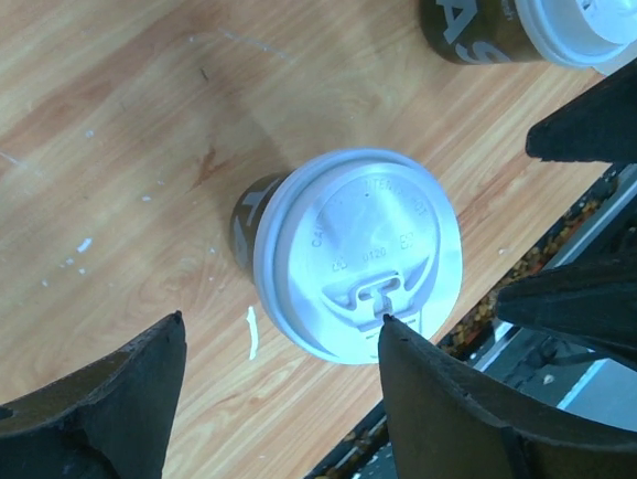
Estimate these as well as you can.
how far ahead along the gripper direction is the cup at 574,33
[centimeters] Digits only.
13.1
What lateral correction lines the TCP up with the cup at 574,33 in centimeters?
right 12.8
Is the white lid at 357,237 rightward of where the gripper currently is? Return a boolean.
true
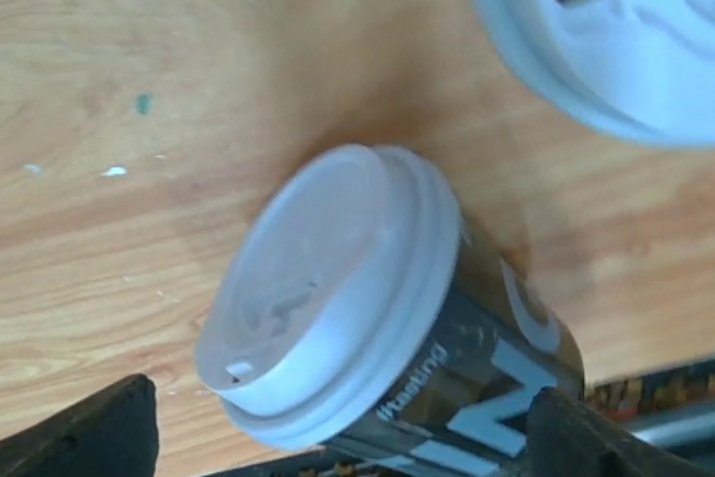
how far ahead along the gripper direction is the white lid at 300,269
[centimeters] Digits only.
5.1
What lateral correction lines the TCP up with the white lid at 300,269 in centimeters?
left 1.3
